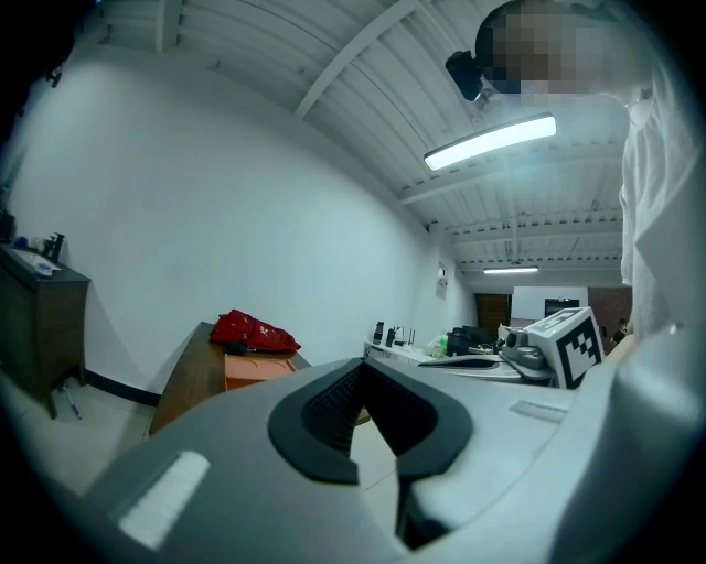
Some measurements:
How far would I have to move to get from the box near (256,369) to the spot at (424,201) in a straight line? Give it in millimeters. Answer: 2958 mm.
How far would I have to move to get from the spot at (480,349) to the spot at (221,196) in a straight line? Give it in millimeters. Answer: 4763 mm.
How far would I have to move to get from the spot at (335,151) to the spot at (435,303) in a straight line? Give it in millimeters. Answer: 2625 mm.
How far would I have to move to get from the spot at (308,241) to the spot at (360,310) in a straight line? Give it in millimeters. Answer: 907 mm.
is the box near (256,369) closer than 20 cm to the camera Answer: No.
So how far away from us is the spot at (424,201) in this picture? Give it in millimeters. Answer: 2472 mm.
